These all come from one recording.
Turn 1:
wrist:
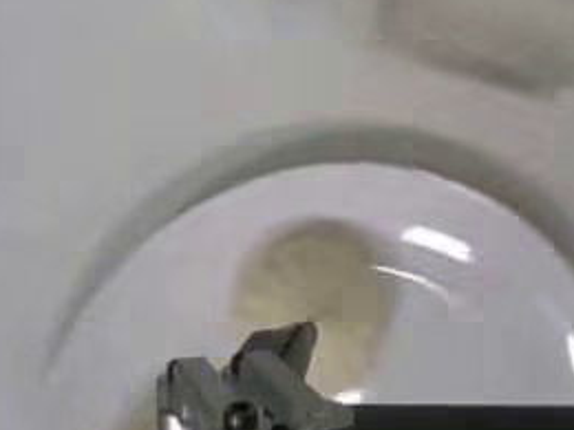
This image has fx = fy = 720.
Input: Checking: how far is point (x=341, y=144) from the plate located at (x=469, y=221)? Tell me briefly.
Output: roughly 3.3 inches
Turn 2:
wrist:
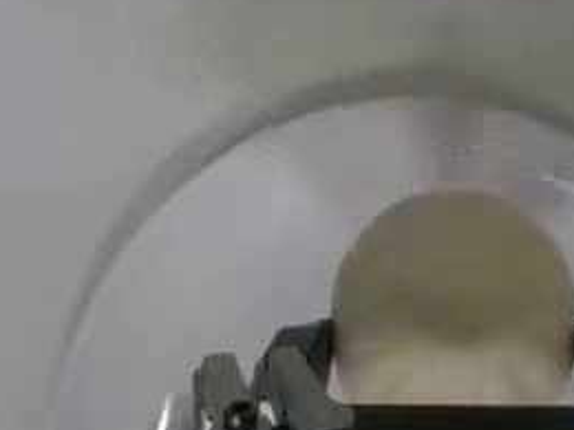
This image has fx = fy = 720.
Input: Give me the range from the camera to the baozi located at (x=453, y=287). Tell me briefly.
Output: Depth: 8.7 inches.
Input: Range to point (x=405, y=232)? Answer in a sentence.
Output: Point (x=405, y=232) sits about 9.0 inches away.
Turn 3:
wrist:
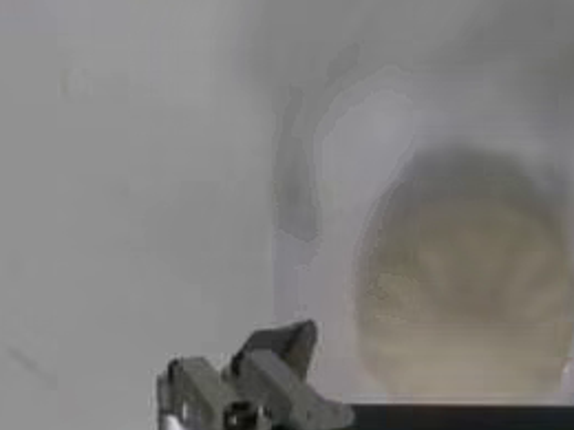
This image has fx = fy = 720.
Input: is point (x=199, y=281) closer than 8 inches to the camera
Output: No.
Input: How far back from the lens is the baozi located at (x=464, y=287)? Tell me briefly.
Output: Around 10.7 inches.
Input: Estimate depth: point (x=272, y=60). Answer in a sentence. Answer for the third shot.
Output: Point (x=272, y=60) sits about 11.2 inches away.
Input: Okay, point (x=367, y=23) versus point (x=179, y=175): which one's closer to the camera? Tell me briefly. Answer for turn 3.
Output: Point (x=367, y=23), by the look of it.
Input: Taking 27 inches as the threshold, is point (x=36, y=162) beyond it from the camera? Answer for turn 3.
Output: No.
